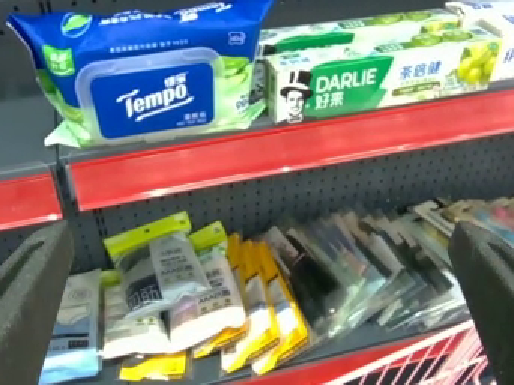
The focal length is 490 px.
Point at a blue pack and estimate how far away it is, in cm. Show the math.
Location: (143, 74)
Edge pixels: (39, 82), (253, 61)
Size in the image = sqrt((253 - 39)^2 + (82 - 61)^2) = 215 px
Real size: about 16.9 cm
Depth = focal length * real size / size in the image = 490 * 16.9 / 215 = 38.5 cm
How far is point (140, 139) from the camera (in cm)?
41.3
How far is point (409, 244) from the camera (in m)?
0.864
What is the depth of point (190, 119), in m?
0.410
